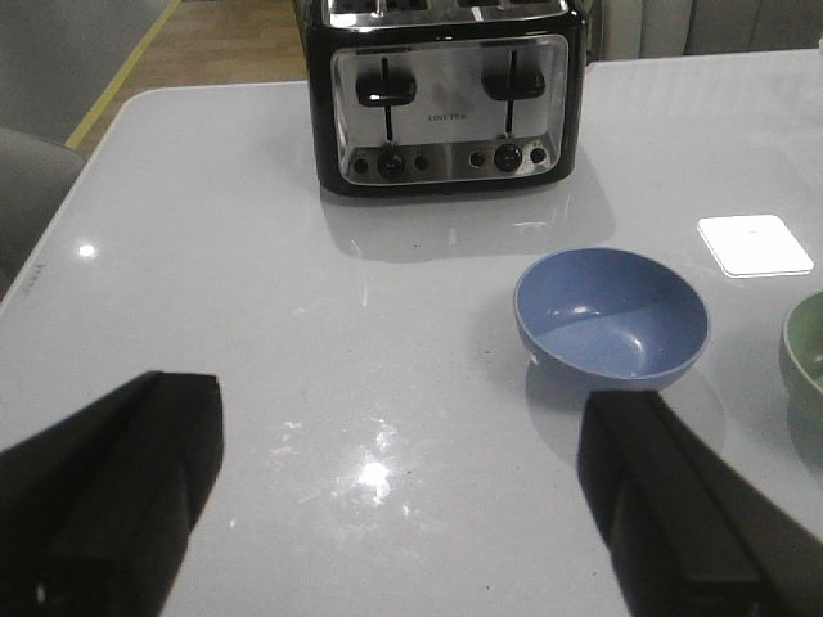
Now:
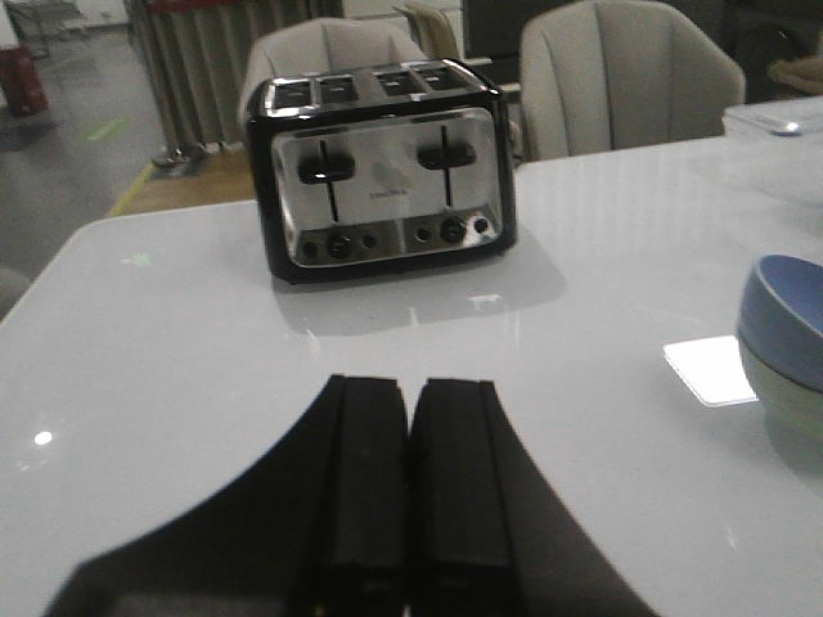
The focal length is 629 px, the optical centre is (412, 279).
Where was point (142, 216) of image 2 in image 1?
[190, 89]
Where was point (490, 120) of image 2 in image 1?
[566, 47]
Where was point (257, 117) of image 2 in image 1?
[319, 25]
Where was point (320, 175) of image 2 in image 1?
[379, 96]
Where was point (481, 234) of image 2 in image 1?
[536, 164]
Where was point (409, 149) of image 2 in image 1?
[474, 73]
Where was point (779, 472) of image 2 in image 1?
[789, 466]
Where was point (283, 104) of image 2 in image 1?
[346, 6]
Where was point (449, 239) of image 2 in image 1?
[503, 167]
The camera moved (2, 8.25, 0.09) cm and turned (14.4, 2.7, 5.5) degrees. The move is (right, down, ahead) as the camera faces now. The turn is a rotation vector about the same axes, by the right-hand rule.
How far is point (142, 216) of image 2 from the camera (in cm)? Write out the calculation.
Same point in image 1: (190, 89)
Lens distortion: small
Corrected for the turn = (190, 89) rotated by (-14.4, -2.7, -5.5) degrees = (156, 273)
Shift in y = 273 - 216 = 57 px
Pixels from centre = 273 - 279 = -6 px
Depth = (focal length * move down - pixels from centre * move ahead) / shift = (629 * 8.25 - (-6) * 0.09) / 57 = (5189.25 - (-0.54)) / 57 = 5189.79 / 57 = 91.0 cm
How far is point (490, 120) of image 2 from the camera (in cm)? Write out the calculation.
Same point in image 1: (566, 47)
Lens distortion: small
Corrected for the turn = (566, 47) rotated by (-14.4, -2.7, -5.5) degrees = (513, 205)
Shift in y = 205 - 120 = 85 px
Pixels from centre = 205 - 279 = -74 px
Depth = (focal length * move down - pixels from centre * move ahead) / shift = (629 * 8.25 - (-74) * 0.09) / 85 = (5189.25 - (-6.66)) / 85 = 5195.91 / 85 = 61.1 cm
